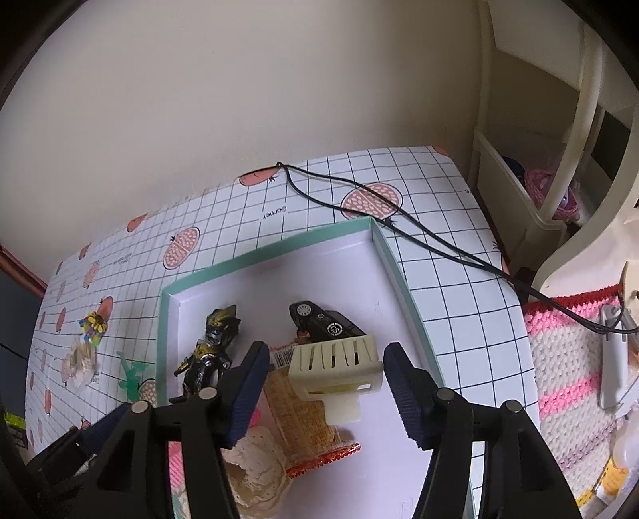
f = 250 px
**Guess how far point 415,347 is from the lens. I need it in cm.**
Close to 17.3 cm.

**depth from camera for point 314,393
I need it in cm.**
Maybe 12.4 cm.

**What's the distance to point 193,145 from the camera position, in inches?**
13.1 in from the camera.

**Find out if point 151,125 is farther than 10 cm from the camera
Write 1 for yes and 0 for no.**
1

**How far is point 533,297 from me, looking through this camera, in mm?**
Maybe 159 mm.

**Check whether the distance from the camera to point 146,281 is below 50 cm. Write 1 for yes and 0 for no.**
1

